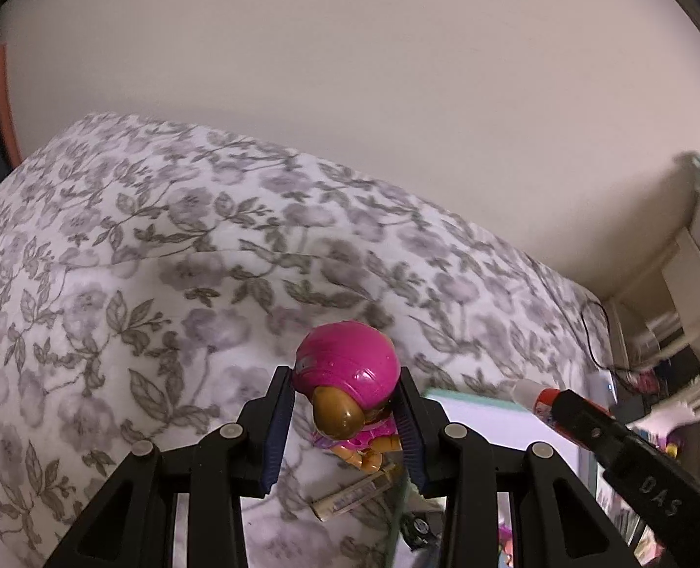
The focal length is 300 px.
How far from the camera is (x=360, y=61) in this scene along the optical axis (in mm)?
361

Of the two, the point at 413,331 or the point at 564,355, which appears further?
the point at 564,355

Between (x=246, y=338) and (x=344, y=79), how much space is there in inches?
15.44

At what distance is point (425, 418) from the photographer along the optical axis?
3.22 inches

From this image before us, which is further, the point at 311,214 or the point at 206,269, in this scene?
the point at 311,214

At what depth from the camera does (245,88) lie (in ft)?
1.347

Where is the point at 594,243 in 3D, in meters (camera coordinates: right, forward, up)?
(0.496, 0.456, 0.089)

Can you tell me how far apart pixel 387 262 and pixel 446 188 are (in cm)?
20.3

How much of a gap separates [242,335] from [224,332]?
1.8 cm

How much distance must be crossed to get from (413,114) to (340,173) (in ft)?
0.489

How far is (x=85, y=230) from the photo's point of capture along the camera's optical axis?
0.274 metres

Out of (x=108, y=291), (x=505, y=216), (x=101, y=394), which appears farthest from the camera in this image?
(x=505, y=216)

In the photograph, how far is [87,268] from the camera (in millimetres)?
246

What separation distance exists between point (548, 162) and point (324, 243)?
394 mm

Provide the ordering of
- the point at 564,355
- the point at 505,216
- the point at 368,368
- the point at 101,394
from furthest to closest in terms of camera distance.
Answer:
the point at 505,216, the point at 564,355, the point at 101,394, the point at 368,368

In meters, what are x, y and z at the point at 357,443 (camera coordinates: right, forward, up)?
(0.004, 0.120, -0.070)

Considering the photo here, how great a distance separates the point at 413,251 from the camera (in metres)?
0.391

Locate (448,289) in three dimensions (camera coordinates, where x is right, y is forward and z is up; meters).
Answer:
(0.126, 0.370, -0.006)

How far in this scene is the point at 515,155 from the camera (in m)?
0.402

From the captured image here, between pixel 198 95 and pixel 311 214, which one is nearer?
pixel 311 214

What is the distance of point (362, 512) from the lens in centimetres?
20.1

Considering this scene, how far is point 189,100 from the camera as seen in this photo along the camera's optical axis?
1.404ft

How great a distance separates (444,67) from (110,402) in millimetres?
571
